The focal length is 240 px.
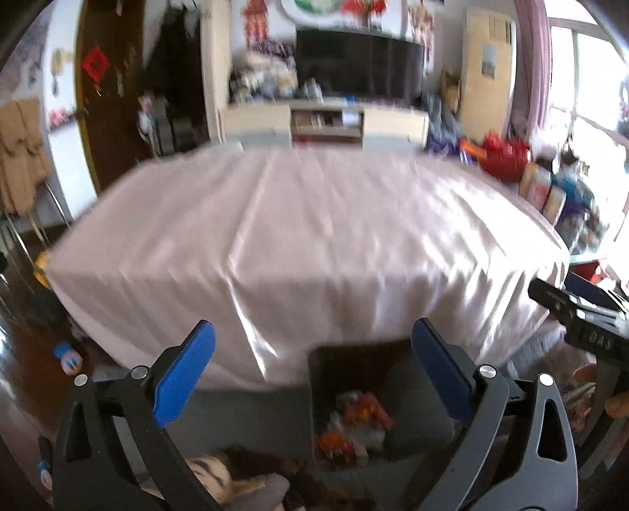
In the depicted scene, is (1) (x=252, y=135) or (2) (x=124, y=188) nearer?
(2) (x=124, y=188)

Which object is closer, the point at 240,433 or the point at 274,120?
the point at 240,433

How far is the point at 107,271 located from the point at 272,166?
1.251 ft

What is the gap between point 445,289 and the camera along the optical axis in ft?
0.872

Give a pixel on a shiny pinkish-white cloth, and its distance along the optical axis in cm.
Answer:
(307, 244), 28.2 cm

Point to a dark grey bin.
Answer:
(413, 366)

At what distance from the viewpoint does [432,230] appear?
316mm

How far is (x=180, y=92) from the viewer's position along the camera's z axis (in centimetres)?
148.5

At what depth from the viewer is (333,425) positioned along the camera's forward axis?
0.410 m

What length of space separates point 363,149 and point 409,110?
125.1 cm

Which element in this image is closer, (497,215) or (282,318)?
(282,318)

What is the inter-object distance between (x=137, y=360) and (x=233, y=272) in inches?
12.23

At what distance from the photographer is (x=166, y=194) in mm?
399

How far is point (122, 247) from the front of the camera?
269 mm

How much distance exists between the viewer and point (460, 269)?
0.256m

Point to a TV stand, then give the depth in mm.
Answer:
(326, 122), 1600 mm

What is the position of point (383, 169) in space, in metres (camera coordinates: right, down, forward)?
(0.153, -0.189, 0.509)

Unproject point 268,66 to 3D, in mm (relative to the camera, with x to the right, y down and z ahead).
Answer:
(-355, -1417, 1407)

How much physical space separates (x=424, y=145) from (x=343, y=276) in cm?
173.4

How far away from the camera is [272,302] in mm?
262
